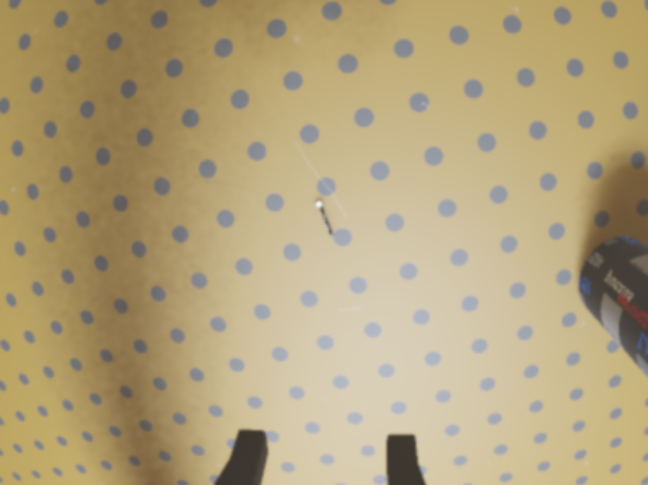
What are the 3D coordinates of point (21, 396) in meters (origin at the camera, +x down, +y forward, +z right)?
(0.138, 0.401, -0.294)

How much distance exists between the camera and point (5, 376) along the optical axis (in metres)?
0.397

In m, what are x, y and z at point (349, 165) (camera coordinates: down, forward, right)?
(-0.050, 0.318, 0.016)

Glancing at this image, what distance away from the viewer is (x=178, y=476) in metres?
0.411

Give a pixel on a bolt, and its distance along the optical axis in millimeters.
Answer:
(324,217), 326 millimeters

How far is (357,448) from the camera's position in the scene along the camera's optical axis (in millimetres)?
384

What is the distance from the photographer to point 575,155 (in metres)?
0.301

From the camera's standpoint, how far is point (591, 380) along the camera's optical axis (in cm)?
34.9

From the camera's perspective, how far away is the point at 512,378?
0.354 m

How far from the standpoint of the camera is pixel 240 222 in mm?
335

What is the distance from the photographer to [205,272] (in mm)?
348
